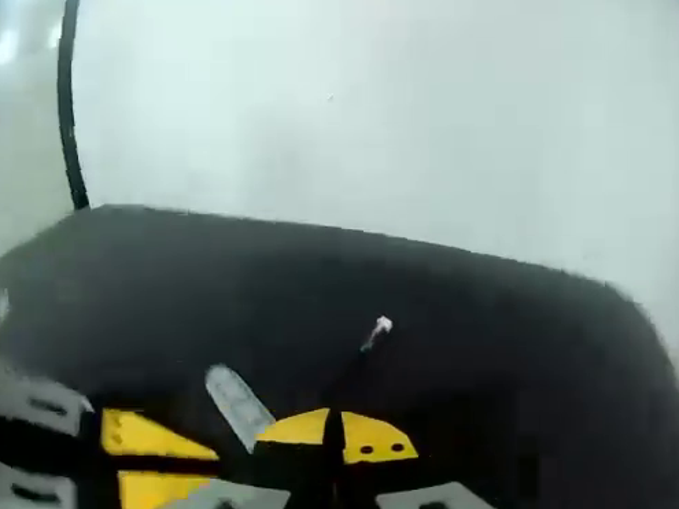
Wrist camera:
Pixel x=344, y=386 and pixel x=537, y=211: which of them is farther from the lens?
pixel x=537, y=211
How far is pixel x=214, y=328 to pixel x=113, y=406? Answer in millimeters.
approx. 95 mm
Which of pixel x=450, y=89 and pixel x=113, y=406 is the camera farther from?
pixel x=450, y=89
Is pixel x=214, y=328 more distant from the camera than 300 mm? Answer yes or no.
no
